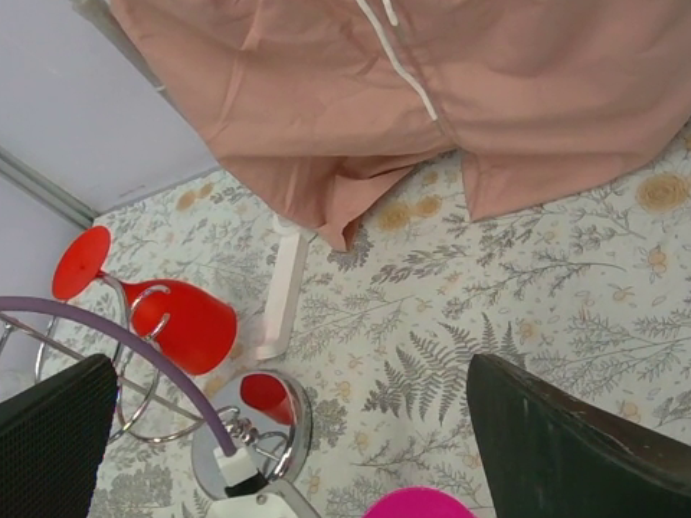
(1) The spot at pixel (x=75, y=209) vs the spot at pixel (x=467, y=117): is the first one nearer the camera? True or false?
Solution: false
(2) How much greater is the camera distance to the spot at pixel (x=92, y=13) than to the spot at pixel (x=506, y=402)? No need to be exact.
Solution: 15 inches
(3) So how far is the spot at pixel (x=506, y=402) from the spot at pixel (x=61, y=169)? No need to be exact.
Solution: 40 inches
(4) Depth comparison between the spot at pixel (x=559, y=205) and the spot at pixel (x=61, y=169): which is farther?
Solution: the spot at pixel (x=61, y=169)
(5) Tell me how far into the scene the spot at pixel (x=138, y=249) sits, measured from the camera. No need to be exact.
Solution: 37 inches
(6) Give me the direct distance from the spot at pixel (x=467, y=117) to the spot at pixel (x=75, y=209). No need to be exact.
Solution: 31 inches
